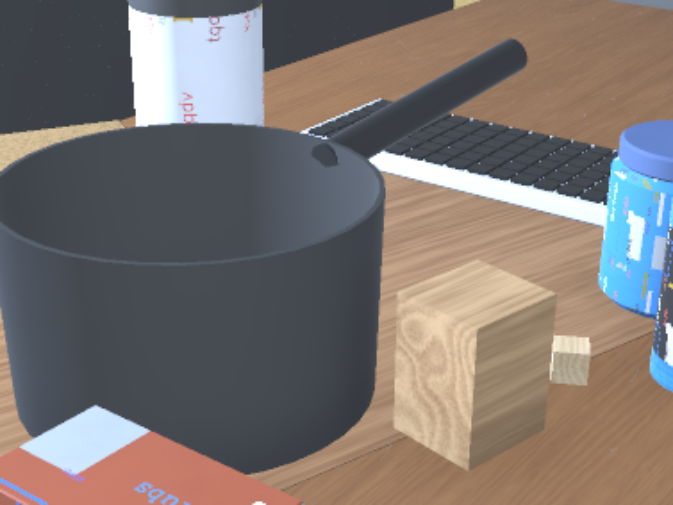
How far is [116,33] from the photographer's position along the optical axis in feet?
3.988

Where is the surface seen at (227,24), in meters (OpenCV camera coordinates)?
(-0.070, -0.146, 0.786)

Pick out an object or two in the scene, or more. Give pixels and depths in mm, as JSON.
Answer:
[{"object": "block", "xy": [473, 361], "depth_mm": 563}, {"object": "pot", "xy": [209, 327], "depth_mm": 545}]

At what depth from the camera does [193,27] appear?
0.780 metres

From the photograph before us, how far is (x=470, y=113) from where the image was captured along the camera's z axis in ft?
3.669

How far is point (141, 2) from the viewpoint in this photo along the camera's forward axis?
786 mm

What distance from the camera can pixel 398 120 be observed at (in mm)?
708

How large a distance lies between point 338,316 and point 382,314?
0.162 meters

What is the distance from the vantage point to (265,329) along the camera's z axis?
1.817 feet

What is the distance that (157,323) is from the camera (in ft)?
1.779

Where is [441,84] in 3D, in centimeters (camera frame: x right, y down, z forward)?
(6.4, -10.1, 73.3)

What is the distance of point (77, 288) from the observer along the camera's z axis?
544 mm
